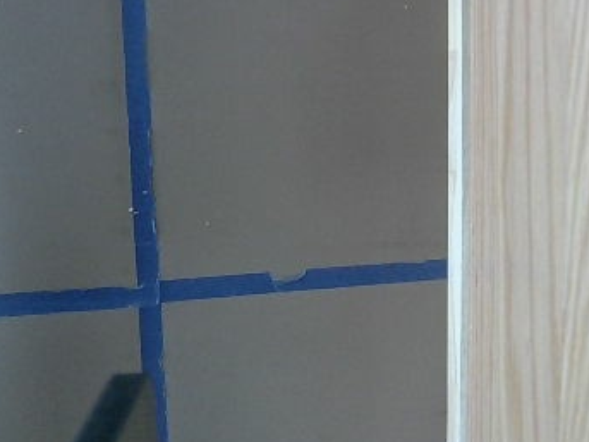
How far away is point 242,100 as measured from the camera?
34.3 cm

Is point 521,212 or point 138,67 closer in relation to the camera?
point 521,212

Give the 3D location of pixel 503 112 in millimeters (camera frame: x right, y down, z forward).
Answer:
(81, -42, 308)

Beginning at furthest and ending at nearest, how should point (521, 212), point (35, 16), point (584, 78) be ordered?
point (35, 16), point (521, 212), point (584, 78)

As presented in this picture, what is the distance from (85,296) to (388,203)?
13.8cm

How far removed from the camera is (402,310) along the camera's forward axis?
369mm

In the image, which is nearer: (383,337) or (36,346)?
(36,346)

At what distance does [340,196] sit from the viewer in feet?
1.169

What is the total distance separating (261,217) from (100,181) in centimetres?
6.9

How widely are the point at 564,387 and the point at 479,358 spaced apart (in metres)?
0.074

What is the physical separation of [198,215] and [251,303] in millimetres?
46

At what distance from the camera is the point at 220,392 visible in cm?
36.2

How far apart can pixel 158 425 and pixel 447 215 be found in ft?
0.523

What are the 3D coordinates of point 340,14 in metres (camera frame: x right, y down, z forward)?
(0.020, -0.089, 0.344)

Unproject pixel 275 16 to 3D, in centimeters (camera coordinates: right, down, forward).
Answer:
(-0.8, -8.7, 34.0)

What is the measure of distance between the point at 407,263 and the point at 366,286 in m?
0.022

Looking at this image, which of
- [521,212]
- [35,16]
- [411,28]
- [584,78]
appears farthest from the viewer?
[411,28]

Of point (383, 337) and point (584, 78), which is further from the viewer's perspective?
point (383, 337)

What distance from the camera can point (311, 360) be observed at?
0.366 meters

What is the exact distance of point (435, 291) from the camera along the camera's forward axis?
0.371 metres

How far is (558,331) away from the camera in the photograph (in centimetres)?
27.3

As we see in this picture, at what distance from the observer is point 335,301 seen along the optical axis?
0.364 m

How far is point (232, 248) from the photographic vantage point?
1.157 ft
